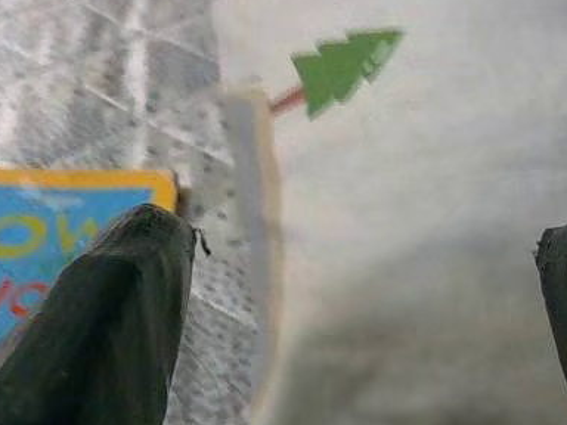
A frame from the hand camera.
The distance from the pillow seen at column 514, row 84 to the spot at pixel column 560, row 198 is 4.1 centimeters.
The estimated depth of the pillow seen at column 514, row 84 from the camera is 19.4 centimeters.
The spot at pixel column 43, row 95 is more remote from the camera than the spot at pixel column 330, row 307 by 23.5 centimeters.
